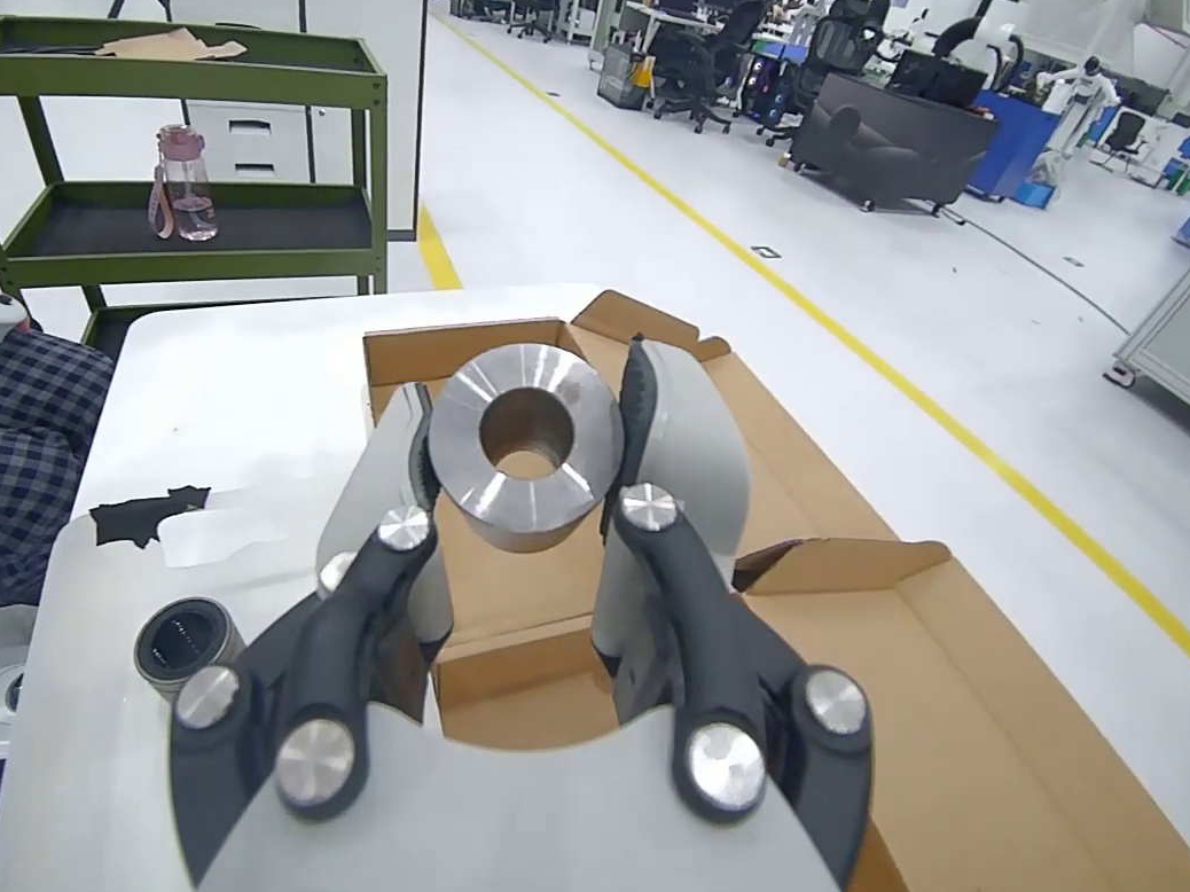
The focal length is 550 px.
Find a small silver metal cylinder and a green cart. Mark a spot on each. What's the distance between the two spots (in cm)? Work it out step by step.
Small silver metal cylinder: at (535, 398), depth ≈ 11.7 cm
Green cart: at (87, 234), depth ≈ 105.2 cm
Gap in the image plane ≈ 93.1 cm
Depth gap = 105.2 - 11.7 = 93.5 cm
Total distance = √(gap in the image plane² + depth gap²) = √(93.1² + 93.5²) = 131.9 cm
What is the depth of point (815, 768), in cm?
6.2
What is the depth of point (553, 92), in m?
4.22
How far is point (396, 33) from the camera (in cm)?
175.8
